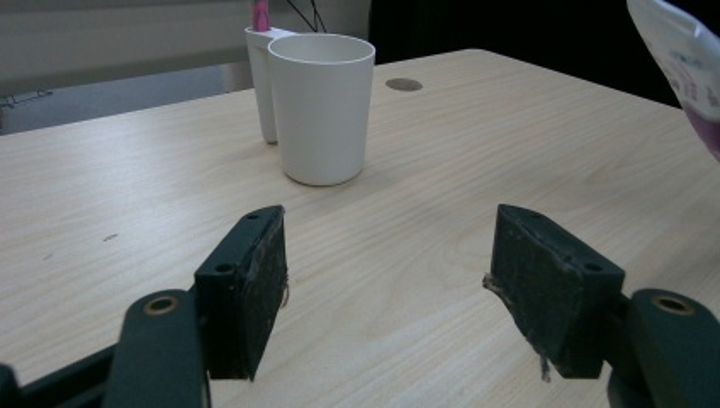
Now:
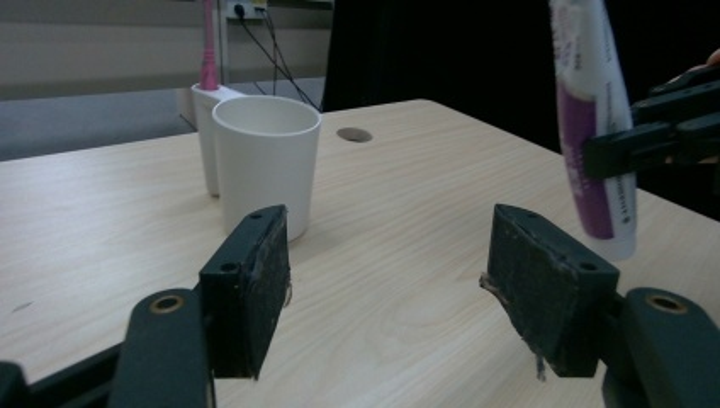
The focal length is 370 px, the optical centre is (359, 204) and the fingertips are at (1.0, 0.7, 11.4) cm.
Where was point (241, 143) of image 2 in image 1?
[298, 73]
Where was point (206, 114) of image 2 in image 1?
[260, 56]
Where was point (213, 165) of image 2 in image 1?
[268, 111]
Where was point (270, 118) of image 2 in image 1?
[324, 50]
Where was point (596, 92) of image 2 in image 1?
out of view
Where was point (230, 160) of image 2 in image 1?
[287, 95]
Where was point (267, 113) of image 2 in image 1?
[320, 46]
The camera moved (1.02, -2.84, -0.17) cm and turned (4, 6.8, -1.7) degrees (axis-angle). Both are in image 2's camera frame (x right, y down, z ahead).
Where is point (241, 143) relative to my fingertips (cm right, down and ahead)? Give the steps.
Match in image 1: (298, 73)
Lens distortion: small
Without the rotation = (298, 73) rotated by (-4, -6.8, 1.7) degrees = (257, 96)
Disparity in y = 96 - 143 = -47 px
Pixels from centre = 96 - 204 = -108 px
Depth = (focal length * move down - pixels from centre * move ahead) / disparity = (370 * (-2.84) - (-108) * (-0.17)) / (-47) = (-1050.8 - 18.36) / (-47) = -1069.16 / (-47) = 22.7 cm
Right of the camera = (x - centre x) * depth / focal length = (241 - 359) * 22.7 / 370 = -7.2 cm
Down from the camera = (y - centre y) * depth / focal length = (143 - 204) * 22.7 / 370 = -3.7 cm
From the fingertips = (right, down, depth) - fingertips = (-7.2, -3.7, 22.7) - (1.0, 0.7, 11.4) = (-8.2, -4.4, 11.3) cm
If I closed now, would that point be between the fingertips? no
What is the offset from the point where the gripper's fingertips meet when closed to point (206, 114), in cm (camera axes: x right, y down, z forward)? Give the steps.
Match in image 1: (260, 56)
Lens distortion: small
Without the rotation = (260, 56) rotated by (-4, -6.8, 1.7) degrees = (219, 77)
Disparity in y = 77 - 114 = -37 px
Pixels from centre = 77 - 204 = -127 px
Depth = (focal length * move down - pixels from centre * move ahead) / disparity = (370 * (-2.84) - (-127) * (-0.17)) / (-37) = (-1050.8 - 21.59) / (-37) = -1072.39 / (-37) = 29.0 cm
Right of the camera = (x - centre x) * depth / focal length = (206 - 359) * 29.0 / 370 = -12.0 cm
Down from the camera = (y - centre y) * depth / focal length = (114 - 204) * 29.0 / 370 = -7.1 cm
From the fingertips = (right, down, depth) - fingertips = (-12.0, -7.1, 29.0) - (1.0, 0.7, 11.4) = (-13.0, -7.8, 17.6) cm
If I closed now, would that point be between the fingertips? no
